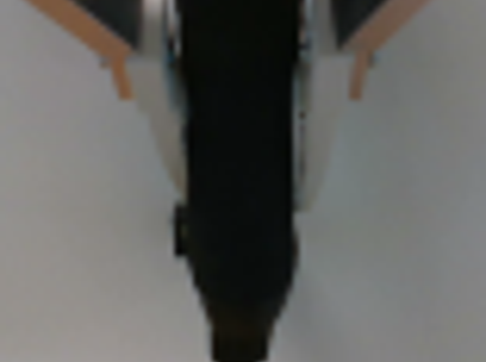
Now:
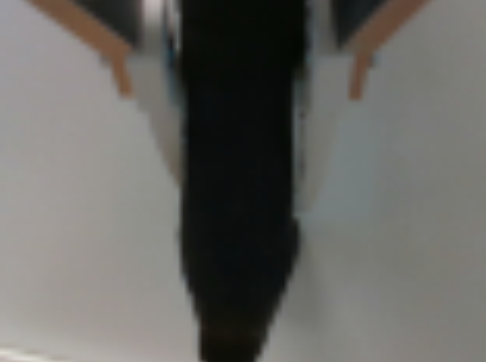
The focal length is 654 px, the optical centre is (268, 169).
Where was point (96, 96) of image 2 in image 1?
out of view
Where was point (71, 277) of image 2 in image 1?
out of view
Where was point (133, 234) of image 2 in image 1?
out of view
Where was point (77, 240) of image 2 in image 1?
out of view
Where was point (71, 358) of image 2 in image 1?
out of view
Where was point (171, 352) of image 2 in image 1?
out of view
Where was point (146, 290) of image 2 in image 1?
out of view
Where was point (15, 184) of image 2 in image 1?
out of view
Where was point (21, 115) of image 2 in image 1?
out of view
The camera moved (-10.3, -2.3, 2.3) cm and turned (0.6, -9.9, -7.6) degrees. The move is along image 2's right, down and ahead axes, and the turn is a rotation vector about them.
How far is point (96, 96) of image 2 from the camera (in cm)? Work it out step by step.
In image 1: out of view, so can't triangulate
Depth ≈ 32.7 cm
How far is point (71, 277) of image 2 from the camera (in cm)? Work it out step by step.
In image 1: out of view, so can't triangulate
Depth ≈ 37.7 cm
